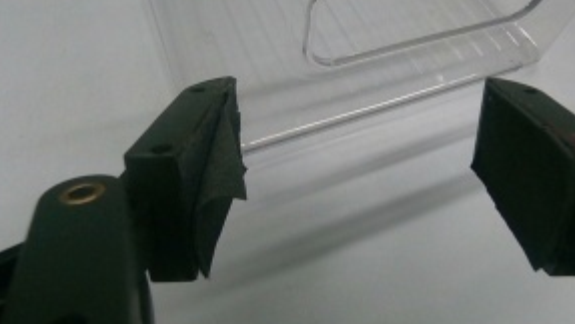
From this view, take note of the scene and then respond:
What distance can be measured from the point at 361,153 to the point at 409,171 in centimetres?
1.9

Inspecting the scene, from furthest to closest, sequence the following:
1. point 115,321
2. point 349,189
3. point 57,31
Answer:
point 57,31
point 349,189
point 115,321

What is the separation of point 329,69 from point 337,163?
0.043m

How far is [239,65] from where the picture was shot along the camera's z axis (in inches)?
6.81

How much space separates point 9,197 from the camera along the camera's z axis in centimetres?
14.5

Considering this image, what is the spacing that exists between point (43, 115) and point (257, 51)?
79 mm

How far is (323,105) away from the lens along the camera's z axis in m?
0.166

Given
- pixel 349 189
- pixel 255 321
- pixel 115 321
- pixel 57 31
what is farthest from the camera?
pixel 57 31

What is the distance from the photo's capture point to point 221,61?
17.4 centimetres

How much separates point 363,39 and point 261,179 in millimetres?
79

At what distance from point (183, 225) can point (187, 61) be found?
0.354 feet

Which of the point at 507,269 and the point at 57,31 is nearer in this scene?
the point at 507,269

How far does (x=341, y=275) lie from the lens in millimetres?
137

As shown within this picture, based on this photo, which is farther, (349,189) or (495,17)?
(495,17)

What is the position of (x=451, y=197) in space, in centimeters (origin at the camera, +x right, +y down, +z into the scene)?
(5.9, 1.3, 15.0)

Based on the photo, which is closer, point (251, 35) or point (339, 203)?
point (339, 203)

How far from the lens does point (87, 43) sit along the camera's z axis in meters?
0.176

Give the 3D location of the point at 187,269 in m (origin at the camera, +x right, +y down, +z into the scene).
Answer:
(-0.018, 0.019, 0.083)

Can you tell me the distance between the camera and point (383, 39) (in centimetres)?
18.4

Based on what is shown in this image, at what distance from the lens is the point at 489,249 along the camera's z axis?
5.58 inches

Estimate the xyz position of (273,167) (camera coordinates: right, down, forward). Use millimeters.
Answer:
(-4, 2, 154)

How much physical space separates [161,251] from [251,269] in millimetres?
59

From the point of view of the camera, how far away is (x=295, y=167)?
6.07 inches
